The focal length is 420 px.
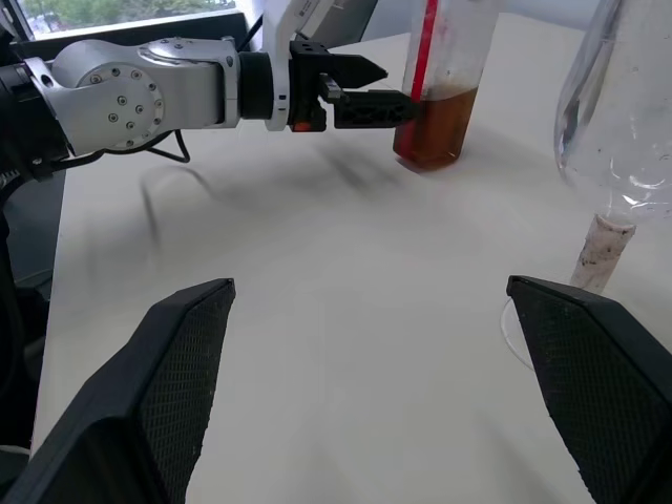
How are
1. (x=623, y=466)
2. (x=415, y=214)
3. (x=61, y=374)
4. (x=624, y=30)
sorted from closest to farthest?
(x=623, y=466), (x=624, y=30), (x=61, y=374), (x=415, y=214)

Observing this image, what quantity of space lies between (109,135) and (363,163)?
0.697 feet

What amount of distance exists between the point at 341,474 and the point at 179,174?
31.7 centimetres

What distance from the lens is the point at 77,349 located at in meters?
0.245

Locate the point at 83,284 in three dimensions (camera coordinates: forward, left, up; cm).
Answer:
(29.0, 17.6, -2.3)

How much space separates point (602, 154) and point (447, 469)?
139mm

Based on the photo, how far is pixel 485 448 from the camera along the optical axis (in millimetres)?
180

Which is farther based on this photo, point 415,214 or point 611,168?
point 415,214

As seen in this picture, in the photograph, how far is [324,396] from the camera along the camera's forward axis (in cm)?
20.7

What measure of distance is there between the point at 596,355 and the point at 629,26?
0.110 meters

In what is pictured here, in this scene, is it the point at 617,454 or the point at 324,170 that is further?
the point at 324,170

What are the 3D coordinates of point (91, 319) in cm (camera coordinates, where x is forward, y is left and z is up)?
(26.3, 15.4, -4.4)

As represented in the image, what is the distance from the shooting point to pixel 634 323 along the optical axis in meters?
0.071

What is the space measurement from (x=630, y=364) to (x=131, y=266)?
12.02 inches

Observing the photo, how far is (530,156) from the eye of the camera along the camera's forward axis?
1.213 feet

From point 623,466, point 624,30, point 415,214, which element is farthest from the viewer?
point 415,214

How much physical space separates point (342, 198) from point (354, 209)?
0.018 metres

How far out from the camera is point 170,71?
27.8 centimetres

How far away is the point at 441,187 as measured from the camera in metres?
0.346

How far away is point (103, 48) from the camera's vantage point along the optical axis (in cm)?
26.7

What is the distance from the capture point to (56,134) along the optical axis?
0.259m

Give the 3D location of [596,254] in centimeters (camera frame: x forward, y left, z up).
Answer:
(18.1, -11.7, -0.1)

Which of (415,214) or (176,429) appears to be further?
(415,214)
